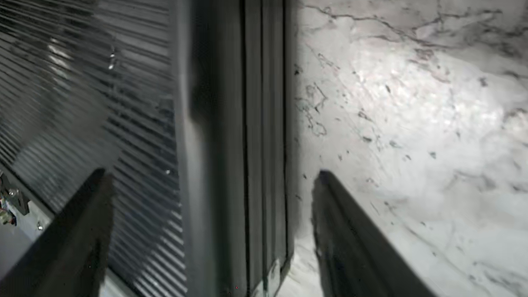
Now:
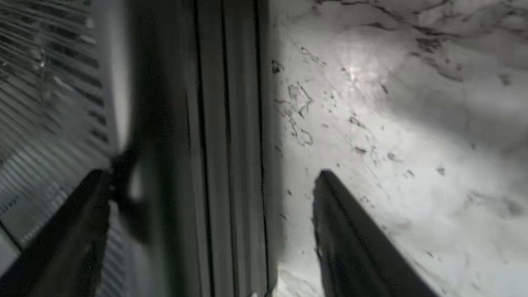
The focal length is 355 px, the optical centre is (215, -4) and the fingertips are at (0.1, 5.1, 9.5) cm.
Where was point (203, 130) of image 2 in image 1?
[246, 121]
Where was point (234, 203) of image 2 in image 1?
[265, 184]
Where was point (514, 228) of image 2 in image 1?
[489, 199]
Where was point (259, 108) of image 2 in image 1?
[283, 104]
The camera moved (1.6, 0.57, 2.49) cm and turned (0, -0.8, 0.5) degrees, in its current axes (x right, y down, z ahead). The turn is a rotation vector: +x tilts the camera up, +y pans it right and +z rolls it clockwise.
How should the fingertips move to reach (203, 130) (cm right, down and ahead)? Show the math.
Same point in image 1: (246, 121)
Lens distortion: small
Corrected for the turn = (246, 121) rotated by (0, 0.8, -0.5) degrees = (252, 121)
Parallax in x = 252 − 203 = 49 px
Pixels from centre = 252 − 215 = 37 px
Depth = (focal length × move right − pixels from centre × move ahead) / parallax = (355 × 1.6 − 37 × 2.49) / 49 = (568 − 92.13) / 49 = 475.87 / 49 = 9.7 cm
Right of the camera ≈ -0.3 cm
Down from the camera ≈ 3.4 cm
From the fingertips = (right, down, depth) − fingertips = (-0.3, 3.4, 9.7) − (0.1, 5.1, 9.5) = (-0.4, -1.7, 0.2) cm
If I closed now, would that point be between the fingertips? maybe
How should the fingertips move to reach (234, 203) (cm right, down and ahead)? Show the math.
Same point in image 1: (265, 184)
Lens distortion: small
Corrected for the turn = (265, 184) rotated by (0, 0.8, -0.5) degrees = (272, 184)
Parallax in x = 272 − 234 = 38 px
Pixels from centre = 272 − 215 = 57 px
Depth = (focal length × move right − pixels from centre × move ahead) / parallax = (355 × 1.6 − 57 × 2.49) / 38 = (568 − 141.93) / 38 = 426.07 / 38 = 11.2 cm
Right of the camera ≈ 0.6 cm
Down from the camera ≈ 6.1 cm
From the fingertips = (right, down, depth) − fingertips = (0.6, 6.1, 11.2) − (0.1, 5.1, 9.5) = (0.5, 1.0, 1.7) cm
If I closed now, would that point be between the fingertips? maybe
